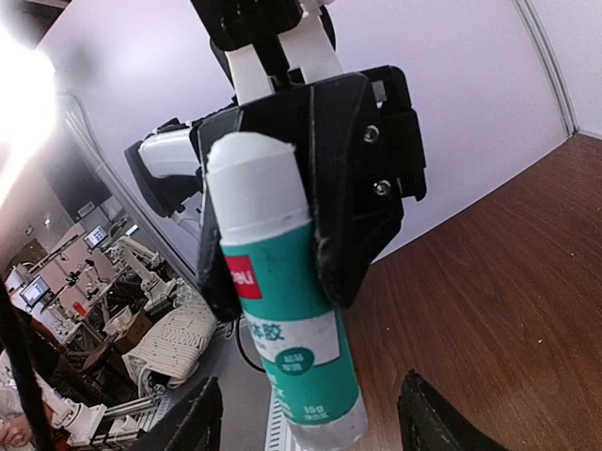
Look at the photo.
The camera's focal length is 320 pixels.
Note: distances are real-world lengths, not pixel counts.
- pixel (376, 18) ↔ pixel (556, 115) distance: 0.496 m
- farther from lens, pixel (84, 312) or pixel (126, 408): pixel (84, 312)
- viewer distance to pixel (49, 227): 3.016 m
